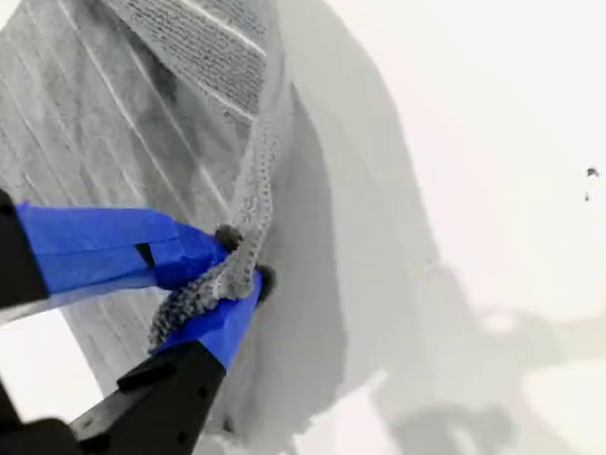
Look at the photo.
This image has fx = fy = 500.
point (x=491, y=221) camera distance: 7.2 inches.
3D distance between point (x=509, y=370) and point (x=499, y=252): 1.7 inches.
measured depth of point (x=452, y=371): 7.7 inches.
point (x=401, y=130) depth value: 7.6 inches.
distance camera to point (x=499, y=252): 7.2 inches.
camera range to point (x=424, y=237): 7.6 inches.
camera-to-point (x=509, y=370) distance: 7.4 inches.
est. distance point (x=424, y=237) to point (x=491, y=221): 1.0 inches.
